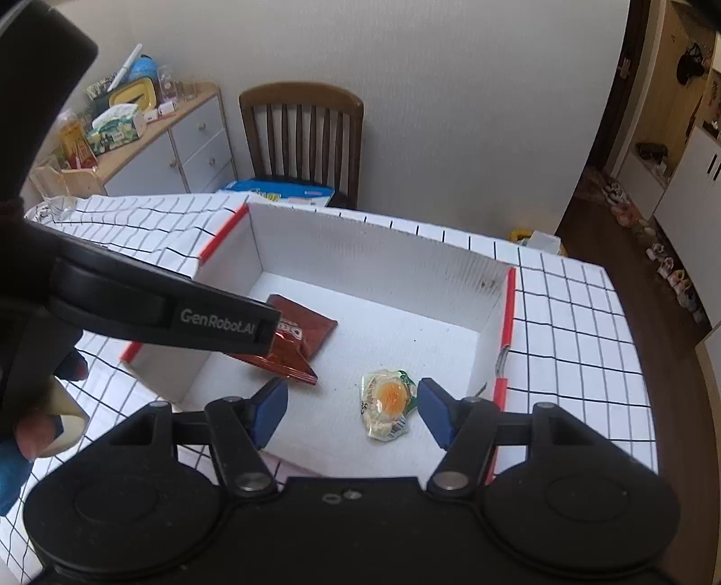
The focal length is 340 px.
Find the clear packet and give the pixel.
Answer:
(389, 402)

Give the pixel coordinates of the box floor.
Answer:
(406,333)

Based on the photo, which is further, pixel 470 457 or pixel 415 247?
pixel 415 247

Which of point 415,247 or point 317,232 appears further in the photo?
point 317,232

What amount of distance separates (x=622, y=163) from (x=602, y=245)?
1073 mm

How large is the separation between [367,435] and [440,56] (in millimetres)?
977

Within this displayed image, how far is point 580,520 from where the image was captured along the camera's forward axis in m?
0.038

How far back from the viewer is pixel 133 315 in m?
0.093

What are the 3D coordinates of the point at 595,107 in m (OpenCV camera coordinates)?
(0.762, -0.629, 0.702)

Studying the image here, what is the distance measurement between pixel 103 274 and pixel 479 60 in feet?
3.409

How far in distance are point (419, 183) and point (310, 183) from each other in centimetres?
37.9

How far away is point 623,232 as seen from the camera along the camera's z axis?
5.590 feet

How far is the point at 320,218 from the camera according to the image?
0.314m

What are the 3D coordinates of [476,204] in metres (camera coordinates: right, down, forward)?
(0.450, -0.373, 1.124)

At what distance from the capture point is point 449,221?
3.958 feet

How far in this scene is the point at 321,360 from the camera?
335 millimetres

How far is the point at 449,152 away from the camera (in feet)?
3.233

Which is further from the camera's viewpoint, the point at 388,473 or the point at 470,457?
the point at 388,473

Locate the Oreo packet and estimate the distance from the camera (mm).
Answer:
(301, 342), 297 mm

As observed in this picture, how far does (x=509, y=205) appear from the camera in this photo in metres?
1.094
